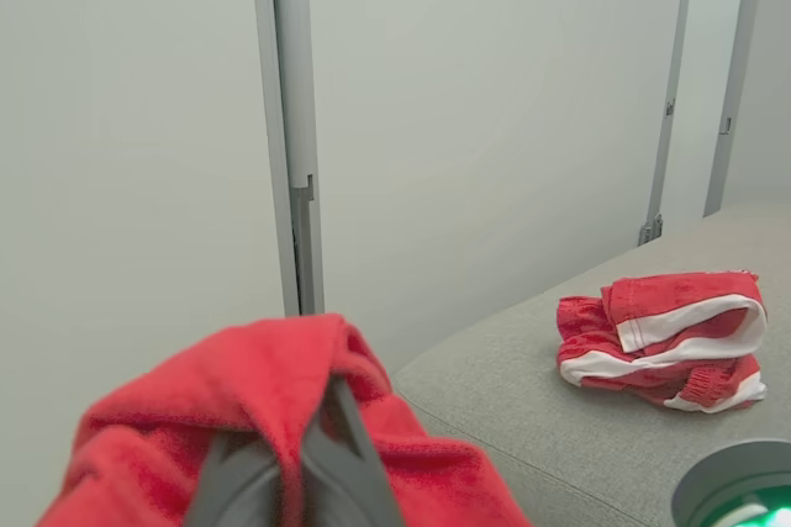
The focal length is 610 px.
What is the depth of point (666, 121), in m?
1.352
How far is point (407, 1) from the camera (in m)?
0.809
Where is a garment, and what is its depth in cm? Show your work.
Location: (660, 338)
Edges: (660, 275), (663, 404)
Size in pixels = √((663 - 660)² + (404 - 275)²) = 129 px
Real size ≈ 10.6 cm
Distance = focal length × real size / size in pixels = 610 × 10.6 / 129 = 50.1 cm
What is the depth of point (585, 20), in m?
1.065
